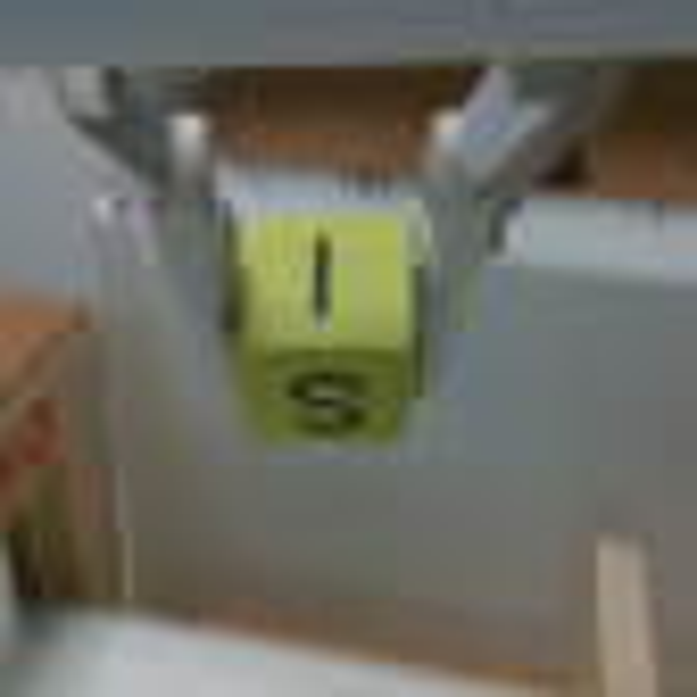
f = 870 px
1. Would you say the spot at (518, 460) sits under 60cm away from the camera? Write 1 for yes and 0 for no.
1
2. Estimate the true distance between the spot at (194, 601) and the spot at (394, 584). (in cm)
10.8cm
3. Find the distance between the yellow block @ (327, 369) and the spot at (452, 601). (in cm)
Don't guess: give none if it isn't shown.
25.4cm
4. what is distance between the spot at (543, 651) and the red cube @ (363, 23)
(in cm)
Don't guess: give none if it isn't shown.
none
